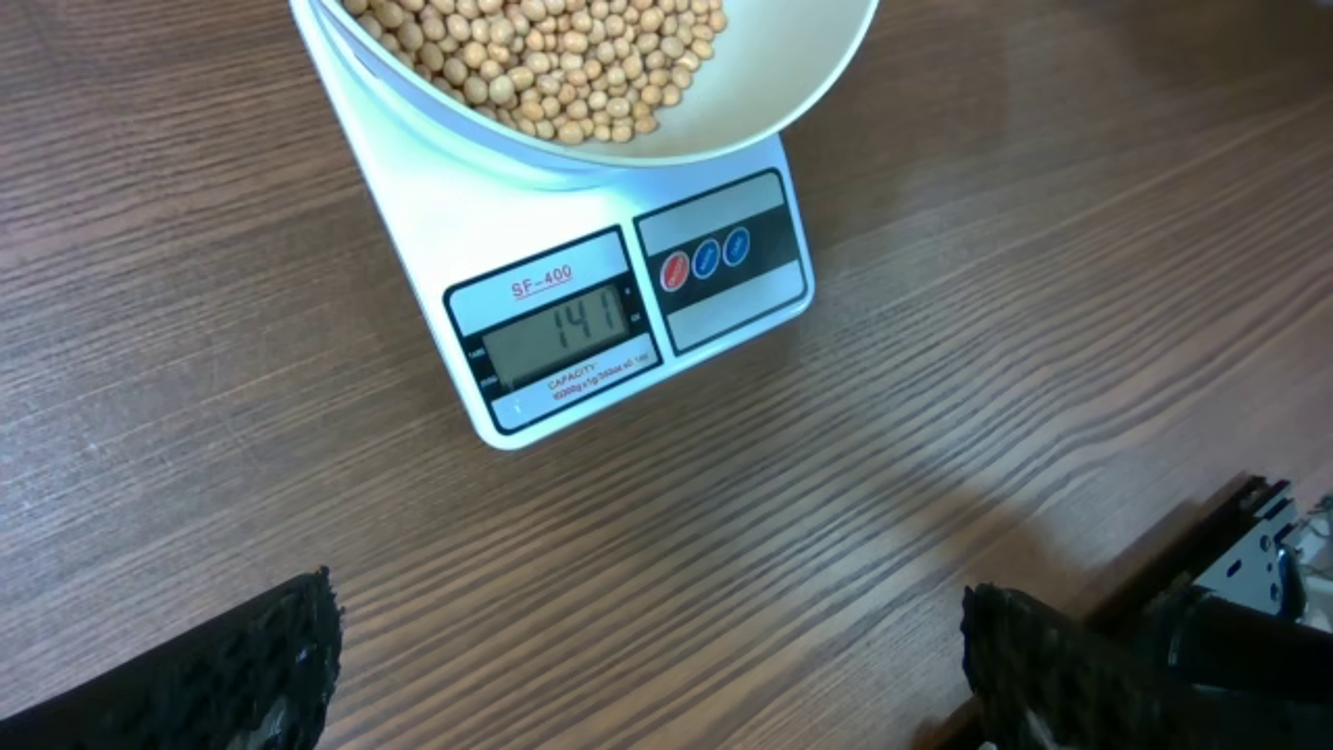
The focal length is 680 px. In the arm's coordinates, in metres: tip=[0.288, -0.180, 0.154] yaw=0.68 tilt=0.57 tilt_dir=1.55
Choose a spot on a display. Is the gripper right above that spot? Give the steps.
Display: at (544, 342)
Going straight down, the gripper lands at: (490, 453)
Offset right in the image ≈ 0.016 m
Offset up in the image ≈ 0.041 m
Image right, in the arm's axes = (cos(yaw), sin(yaw)) = (cos(0.68), sin(0.68)) = (0.778, 0.629)
Image up, in the arm's axes = (-sin(yaw), cos(yaw)) = (-0.629, 0.778)
Move = offset right · image right + offset up · image up = 0.016 · (0.778, 0.629) + 0.041 · (-0.629, 0.778) = (-0.013, 0.042) m
New position = tip + move = (0.288, -0.180) + (-0.013, 0.042) = (0.275, -0.138) m
Distance to move = √((-0.013)² + 0.042²) = 0.044 m
Lined up (within 0.02 m)? 0.044 ≥ 0.02, so no
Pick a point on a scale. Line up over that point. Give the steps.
Scale: at (594, 278)
Going straight down, the gripper lands at: (490, 453)
Offset right in the image ≈ 0.034 m
Offset up in the image ≈ 0.065 m
Image right, in the arm's axes = (cos(yaw), sin(yaw)) = (cos(0.68), sin(0.68)) = (0.778, 0.629)
Image up, in the arm's axes = (-sin(yaw), cos(yaw)) = (-0.629, 0.778)
Move = offset right · image right + offset up · image up = 0.034 · (0.778, 0.629) + 0.065 · (-0.629, 0.778) = (-0.014, 0.072) m
New position = tip + move = (0.288, -0.180) + (-0.014, 0.072) = (0.274, -0.108) m
Distance to move = √((-0.014)² + 0.072²) = 0.073 m
Lined up before moving (within 0.02 m)? 0.073 ≥ 0.02, so no
